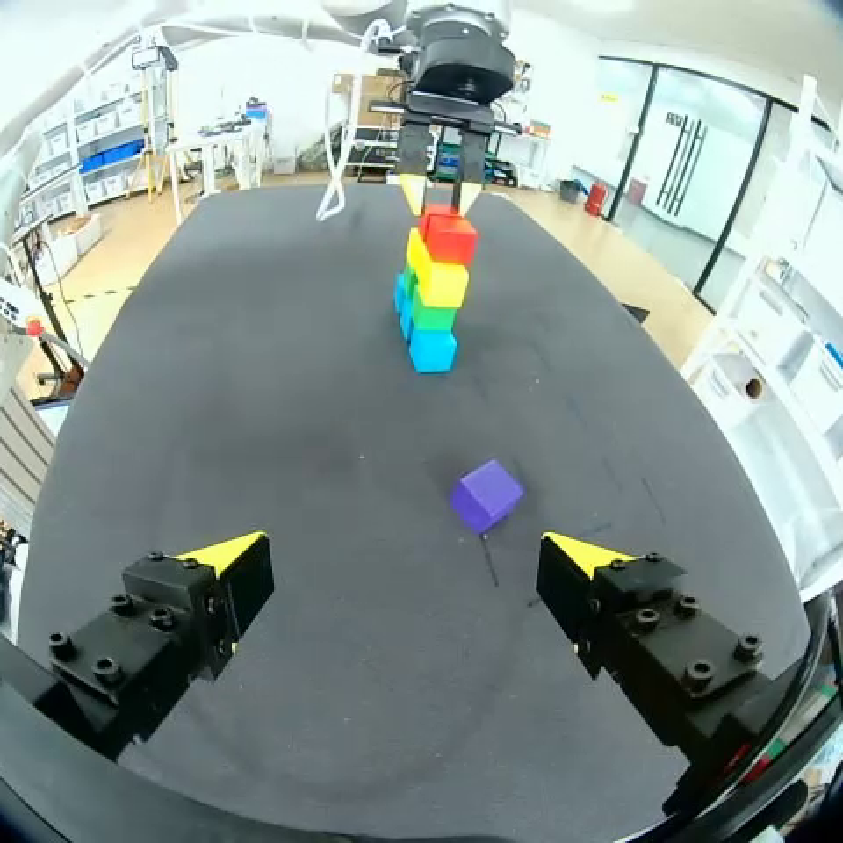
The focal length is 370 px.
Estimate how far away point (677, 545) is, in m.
0.228
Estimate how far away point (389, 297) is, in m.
0.386
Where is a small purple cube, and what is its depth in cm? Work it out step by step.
Location: (487, 492)
Endpoints: (463, 518), (509, 472)
Span in the image = √((509 − 463)² + (518 − 472)²) = 65 px
Physical span ≈ 4.0 cm
Depth = focal length × physical span ÷ span in the image = 370 × 4.0 ÷ 65 = 22.8 cm
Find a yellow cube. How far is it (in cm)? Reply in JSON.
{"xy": [445, 281], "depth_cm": 26.7}
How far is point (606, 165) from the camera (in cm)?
338.2
